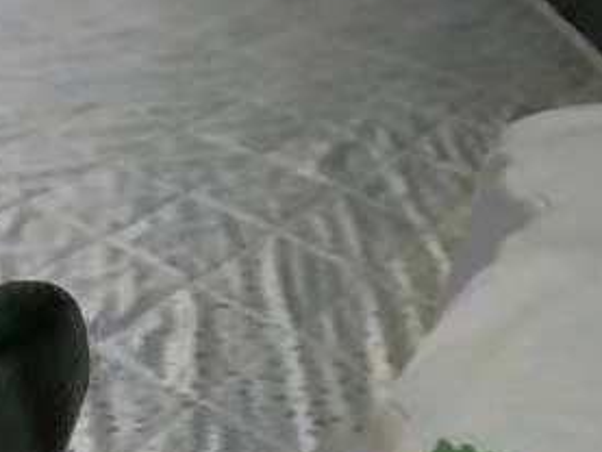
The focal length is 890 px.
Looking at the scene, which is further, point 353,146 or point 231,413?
point 353,146

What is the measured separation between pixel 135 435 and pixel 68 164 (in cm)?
35.1

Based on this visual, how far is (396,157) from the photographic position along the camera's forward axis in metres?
0.853

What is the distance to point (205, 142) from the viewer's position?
0.867m

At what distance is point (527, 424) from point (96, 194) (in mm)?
507

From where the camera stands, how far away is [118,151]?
2.775 ft

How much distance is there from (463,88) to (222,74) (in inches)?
10.44

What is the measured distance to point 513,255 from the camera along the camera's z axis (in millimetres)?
485

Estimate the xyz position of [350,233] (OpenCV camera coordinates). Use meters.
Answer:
(0.042, 0.007, 0.745)

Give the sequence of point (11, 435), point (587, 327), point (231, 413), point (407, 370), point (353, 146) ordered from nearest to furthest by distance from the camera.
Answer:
point (11, 435) < point (587, 327) < point (407, 370) < point (231, 413) < point (353, 146)

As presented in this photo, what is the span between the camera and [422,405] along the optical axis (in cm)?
41.4

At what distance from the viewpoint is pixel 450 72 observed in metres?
1.010

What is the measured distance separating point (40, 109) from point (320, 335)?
44.2 centimetres

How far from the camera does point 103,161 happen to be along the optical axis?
82.9 cm

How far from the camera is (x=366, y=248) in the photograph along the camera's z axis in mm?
728

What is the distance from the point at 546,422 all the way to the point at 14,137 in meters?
0.648

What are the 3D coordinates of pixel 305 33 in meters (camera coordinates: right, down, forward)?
(0.005, -0.234, 1.097)

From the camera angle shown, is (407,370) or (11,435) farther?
(407,370)

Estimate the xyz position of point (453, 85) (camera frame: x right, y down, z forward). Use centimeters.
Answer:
(16.7, -15.3, 98.3)

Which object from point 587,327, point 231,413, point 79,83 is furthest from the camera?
point 79,83

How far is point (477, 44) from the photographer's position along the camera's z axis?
1082 mm

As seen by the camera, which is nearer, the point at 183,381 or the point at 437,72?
the point at 183,381

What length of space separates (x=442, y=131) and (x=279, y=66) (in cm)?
22.2
